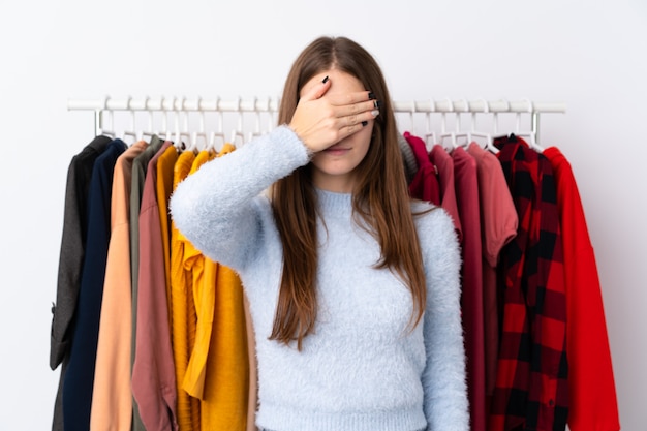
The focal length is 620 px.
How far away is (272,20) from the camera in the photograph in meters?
2.27

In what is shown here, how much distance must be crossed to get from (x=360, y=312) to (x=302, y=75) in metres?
0.49

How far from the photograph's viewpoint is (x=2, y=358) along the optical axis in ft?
7.65

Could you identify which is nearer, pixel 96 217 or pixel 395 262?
pixel 395 262

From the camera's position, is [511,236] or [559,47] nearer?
[511,236]

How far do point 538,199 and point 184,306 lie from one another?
3.13 ft

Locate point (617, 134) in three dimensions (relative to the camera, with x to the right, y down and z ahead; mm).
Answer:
(1126, -309, 2377)

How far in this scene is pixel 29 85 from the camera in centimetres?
230

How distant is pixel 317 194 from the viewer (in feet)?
4.37

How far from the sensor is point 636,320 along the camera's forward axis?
2.42 m

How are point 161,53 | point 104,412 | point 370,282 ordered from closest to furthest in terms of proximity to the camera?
point 370,282 < point 104,412 < point 161,53

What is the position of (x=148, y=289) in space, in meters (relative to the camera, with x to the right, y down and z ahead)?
(-0.43, 0.18, 1.52)

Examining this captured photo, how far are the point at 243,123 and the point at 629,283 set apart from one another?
62.9 inches

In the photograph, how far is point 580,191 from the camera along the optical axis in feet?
7.83

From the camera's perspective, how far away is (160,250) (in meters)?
1.56

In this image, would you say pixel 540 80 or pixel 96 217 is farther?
pixel 540 80

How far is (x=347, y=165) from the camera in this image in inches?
48.9

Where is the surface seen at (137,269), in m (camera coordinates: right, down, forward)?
(-0.46, 0.13, 1.55)

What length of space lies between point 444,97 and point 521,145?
627mm

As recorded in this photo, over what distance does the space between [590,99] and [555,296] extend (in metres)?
1.10

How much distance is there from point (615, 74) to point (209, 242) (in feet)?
6.19

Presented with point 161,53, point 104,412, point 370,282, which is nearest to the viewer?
point 370,282

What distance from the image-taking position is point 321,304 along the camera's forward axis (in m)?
1.22
